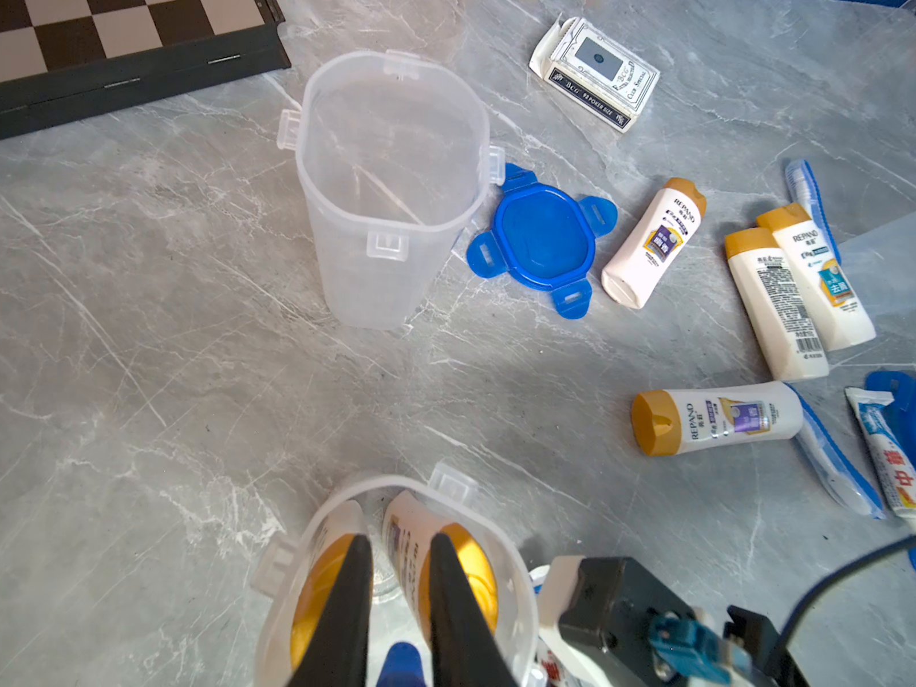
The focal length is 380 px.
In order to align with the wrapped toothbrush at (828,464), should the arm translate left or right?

right

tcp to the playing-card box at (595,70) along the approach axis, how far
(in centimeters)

34.4 centimeters

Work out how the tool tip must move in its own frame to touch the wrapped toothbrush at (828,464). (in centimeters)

31.8 centimeters to the right, 12.1 centimeters down and 15.3 centimeters forward

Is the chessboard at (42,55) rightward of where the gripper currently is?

no

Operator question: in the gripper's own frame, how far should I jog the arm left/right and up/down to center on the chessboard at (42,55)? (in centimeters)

23.2 centimeters to the left and 12.9 centimeters up

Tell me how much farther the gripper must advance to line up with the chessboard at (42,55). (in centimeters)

23.7 centimeters

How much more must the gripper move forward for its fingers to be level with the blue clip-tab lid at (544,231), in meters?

0.248 meters

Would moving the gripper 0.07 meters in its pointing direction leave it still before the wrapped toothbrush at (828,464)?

yes

